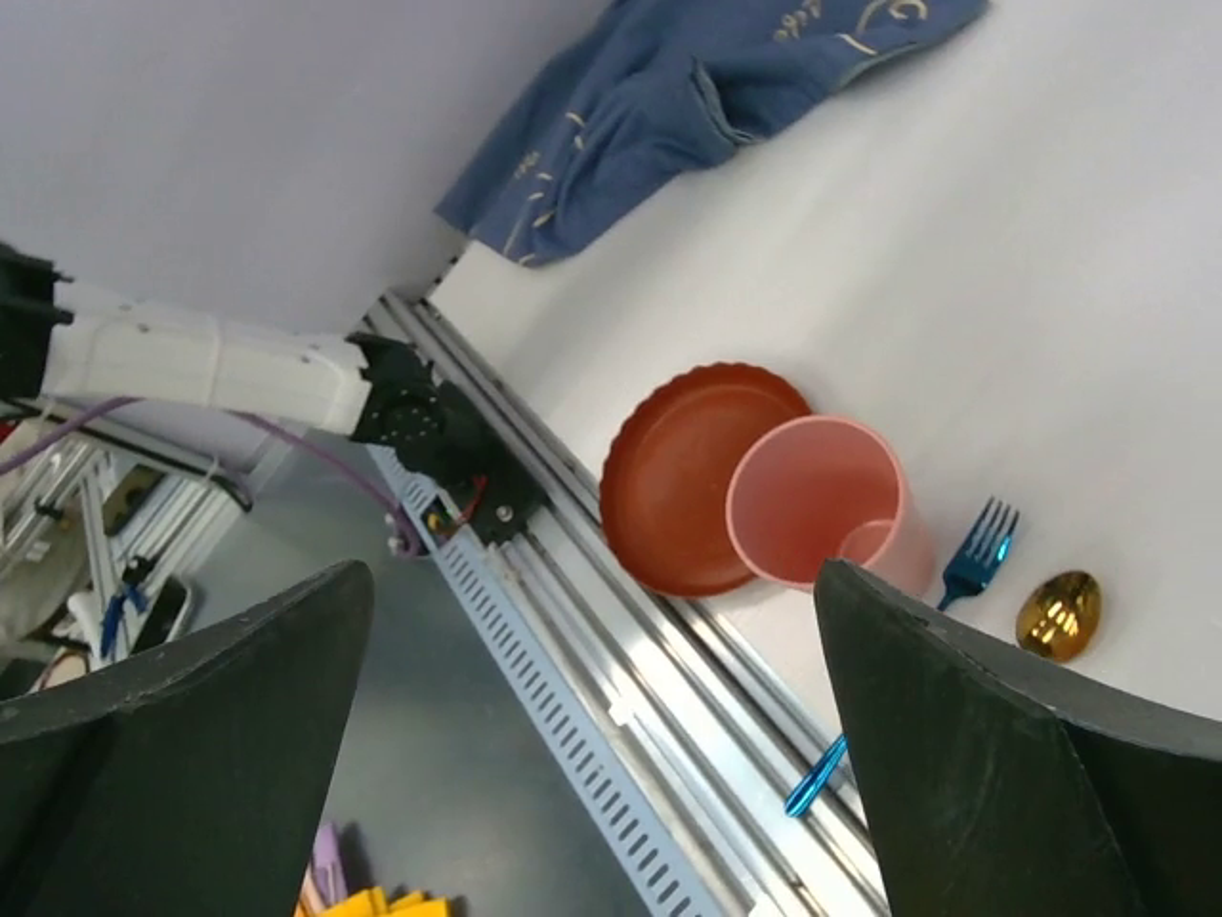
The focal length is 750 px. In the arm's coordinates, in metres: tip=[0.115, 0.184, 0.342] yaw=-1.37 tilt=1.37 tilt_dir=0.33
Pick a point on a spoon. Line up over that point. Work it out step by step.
Spoon: pixel (1058, 619)
Where the gripper would land: (929, 730)
Error right in the image ≈ 0.074 m
Error up in the image ≈ 0.045 m
Image right, in the arm's axes = (cos(yaw), sin(yaw)) = (cos(-1.37), sin(-1.37)) = (0.199, -0.980)
Image up, in the arm's axes = (-sin(yaw), cos(yaw)) = (0.980, 0.199)
Move = error right * image right + error up * image up = 0.074 * (0.199, -0.980) + 0.045 * (0.980, 0.199) = (0.059, -0.064) m
Goal = tip + move = (0.115, 0.184) + (0.059, -0.064) = (0.174, 0.120) m
Length of the move = sqrt(0.059^2 + (-0.064)^2) = 0.087 m
Lined up before the move (within 0.02 m)? 0.087 >= 0.02, so no
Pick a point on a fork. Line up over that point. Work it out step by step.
Fork: pixel (982, 553)
Where the gripper would land: (929, 730)
Error right in the image ≈ 0.045 m
Error up in the image ≈ 0.091 m
Image right, in the arm's axes = (cos(yaw), sin(yaw)) = (cos(-1.37), sin(-1.37)) = (0.199, -0.980)
Image up, in the arm's axes = (-sin(yaw), cos(yaw)) = (0.980, 0.199)
Move = error right * image right + error up * image up = 0.045 * (0.199, -0.980) + 0.091 * (0.980, 0.199) = (0.098, -0.026) m
Goal = tip + move = (0.115, 0.184) + (0.098, -0.026) = (0.213, 0.158) m
Length of the move = sqrt(0.098^2 + (-0.026)^2) = 0.101 m
Lined up before the move (within 0.02 m)? 0.101 >= 0.02, so no
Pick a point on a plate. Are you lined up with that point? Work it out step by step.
Plate: pixel (680, 447)
Where the gripper would land: (929, 730)
Error right in the image ≈ -0.141 m
Error up in the image ≈ 0.211 m
Image right, in the arm's axes = (cos(yaw), sin(yaw)) = (cos(-1.37), sin(-1.37)) = (0.199, -0.980)
Image up, in the arm's axes = (-sin(yaw), cos(yaw)) = (0.980, 0.199)
Move = error right * image right + error up * image up = -0.141 * (0.199, -0.980) + 0.211 * (0.980, 0.199) = (0.179, 0.180) m
Goal = tip + move = (0.115, 0.184) + (0.179, 0.180) = (0.294, 0.364) m
Length of the move = sqrt(0.179^2 + 0.180^2) = 0.254 m
Lined up (within 0.02 m)? 0.254 >= 0.02, so no
